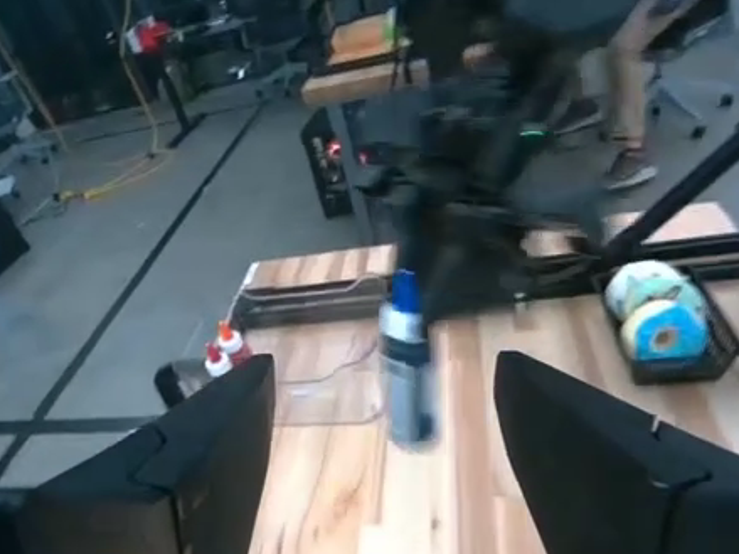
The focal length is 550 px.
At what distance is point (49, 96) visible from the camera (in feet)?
17.404

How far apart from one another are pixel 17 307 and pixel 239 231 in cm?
134.8

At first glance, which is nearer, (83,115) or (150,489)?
(150,489)

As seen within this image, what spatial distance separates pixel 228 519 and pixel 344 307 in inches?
29.57

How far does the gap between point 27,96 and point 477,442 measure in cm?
604.4

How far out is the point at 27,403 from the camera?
2243 millimetres

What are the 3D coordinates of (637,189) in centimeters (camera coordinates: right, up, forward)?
(117.8, 38.6, 246.1)

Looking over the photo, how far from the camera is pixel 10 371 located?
2486 mm

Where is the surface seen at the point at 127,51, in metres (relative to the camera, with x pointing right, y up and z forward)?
(-2.283, 2.121, 4.991)

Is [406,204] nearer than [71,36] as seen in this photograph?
Yes

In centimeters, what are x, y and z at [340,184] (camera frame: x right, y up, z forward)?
(-15.4, 48.2, 284.9)

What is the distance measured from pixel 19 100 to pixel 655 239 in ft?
19.161

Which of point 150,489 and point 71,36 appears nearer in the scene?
point 150,489

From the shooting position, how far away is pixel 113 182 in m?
4.512

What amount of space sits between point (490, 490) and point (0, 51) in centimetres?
597.8

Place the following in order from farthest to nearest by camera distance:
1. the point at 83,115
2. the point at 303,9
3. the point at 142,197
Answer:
1. the point at 83,115
2. the point at 303,9
3. the point at 142,197

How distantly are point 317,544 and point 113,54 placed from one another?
572.4 cm

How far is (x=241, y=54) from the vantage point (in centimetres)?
538.0

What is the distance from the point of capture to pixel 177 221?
3.511 metres

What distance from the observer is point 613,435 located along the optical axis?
0.235ft

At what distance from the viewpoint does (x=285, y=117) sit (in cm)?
486.9

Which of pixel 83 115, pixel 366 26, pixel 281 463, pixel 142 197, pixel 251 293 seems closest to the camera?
pixel 281 463

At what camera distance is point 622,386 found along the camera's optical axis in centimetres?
61.8
